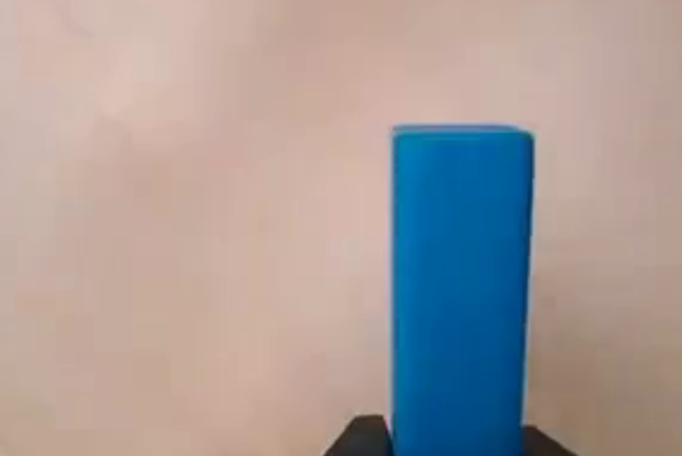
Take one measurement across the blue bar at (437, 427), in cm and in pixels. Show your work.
Actual size: about 1.5 cm
Opposite edges: (389, 427), (521, 429)
Size in the image = sqrt((521 - 389)^2 + (429 - 427)^2) = 132 px
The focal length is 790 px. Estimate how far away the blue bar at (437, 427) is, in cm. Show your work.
Distance from the camera = focal length * actual size / size in the image = 790 * 1.5 / 132 = 9.0 cm
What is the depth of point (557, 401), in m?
0.185
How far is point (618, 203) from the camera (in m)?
0.183
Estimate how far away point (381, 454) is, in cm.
9.3
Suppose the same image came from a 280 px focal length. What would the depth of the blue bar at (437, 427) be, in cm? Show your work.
Distance from the camera = focal length * actual size / size in the image = 280 * 1.5 / 132 = 3.2 cm
